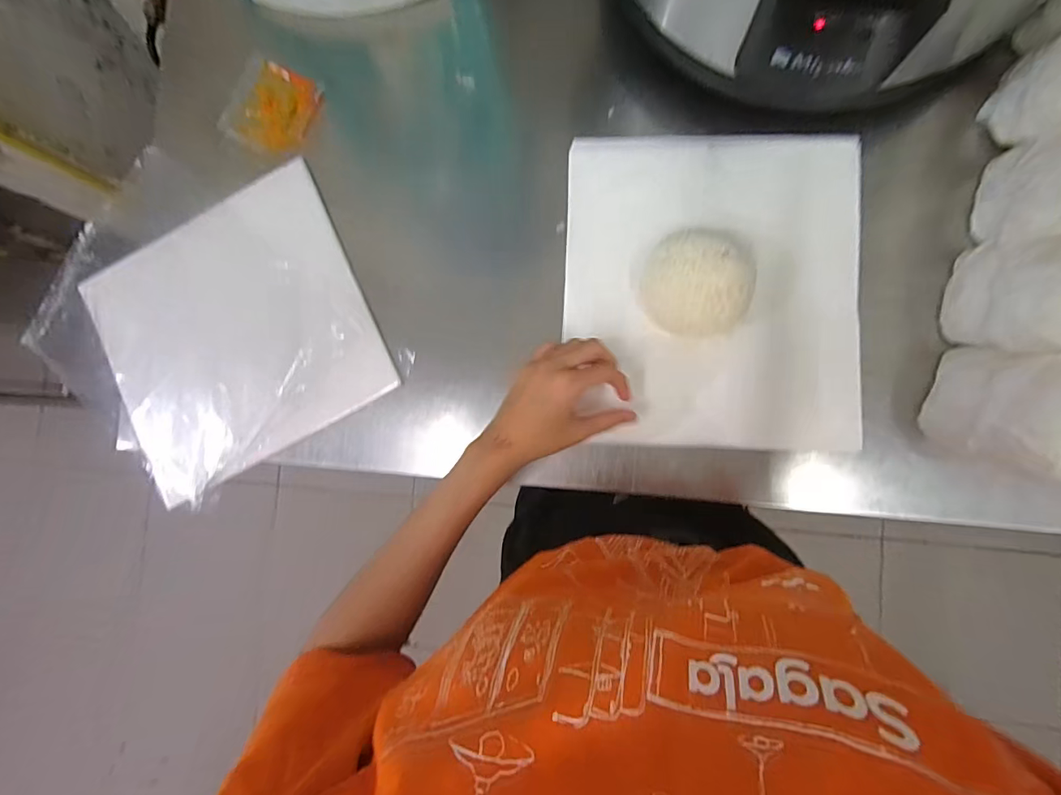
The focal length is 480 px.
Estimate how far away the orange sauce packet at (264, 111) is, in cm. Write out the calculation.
Endpoints: (291, 70), (252, 150)
Actual size ≈ 9.1 cm
Apparent size = √((291 − 252)² + (150 − 70)²) = 89 px
Depth = focal length × actual size / apparent size = 480 × 9.1 / 89 = 49.1 cm
